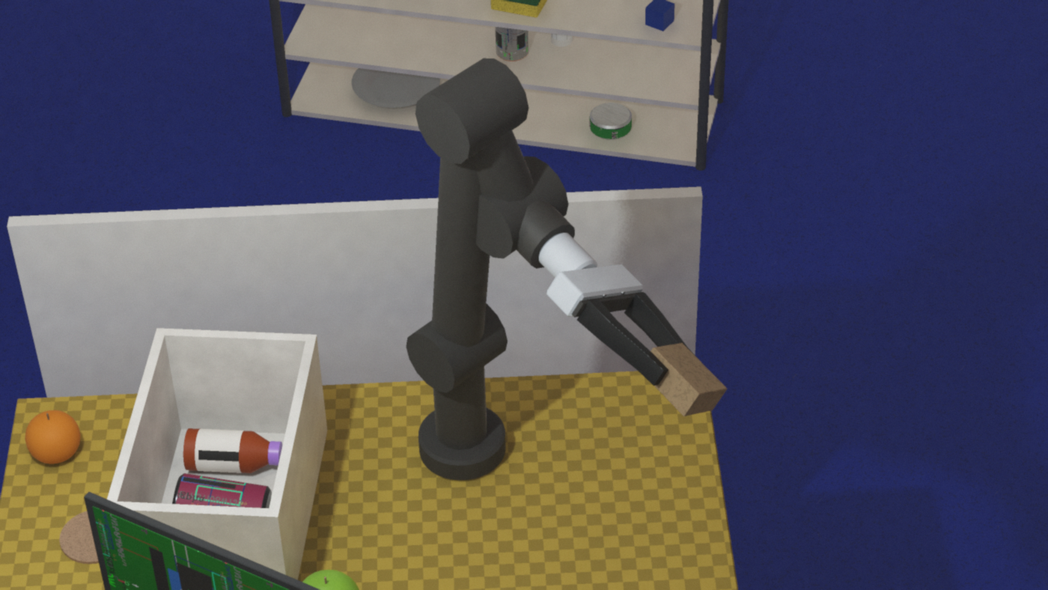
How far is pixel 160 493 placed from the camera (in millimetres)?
2739

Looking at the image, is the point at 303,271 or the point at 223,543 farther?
the point at 303,271

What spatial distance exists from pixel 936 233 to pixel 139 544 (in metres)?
2.457

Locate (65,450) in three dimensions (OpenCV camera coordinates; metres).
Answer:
(-0.576, 0.195, 2.771)

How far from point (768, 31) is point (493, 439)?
2.160m

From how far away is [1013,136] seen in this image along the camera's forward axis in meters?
4.442

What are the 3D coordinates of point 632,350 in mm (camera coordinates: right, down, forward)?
(116, 59, 2358)

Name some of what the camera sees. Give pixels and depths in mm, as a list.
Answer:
- box [687,380]: 2337 mm

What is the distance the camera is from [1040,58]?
4.632 m

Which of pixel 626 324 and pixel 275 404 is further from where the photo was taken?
pixel 626 324

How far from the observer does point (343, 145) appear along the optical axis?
446.0 centimetres

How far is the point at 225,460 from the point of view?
2.749 meters

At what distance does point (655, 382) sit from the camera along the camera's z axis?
2.349 metres

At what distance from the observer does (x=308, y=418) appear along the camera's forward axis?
2.683 metres

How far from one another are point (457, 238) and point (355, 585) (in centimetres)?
42.8

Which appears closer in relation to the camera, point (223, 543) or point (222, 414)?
point (223, 543)

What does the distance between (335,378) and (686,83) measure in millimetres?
1438

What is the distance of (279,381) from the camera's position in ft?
9.075
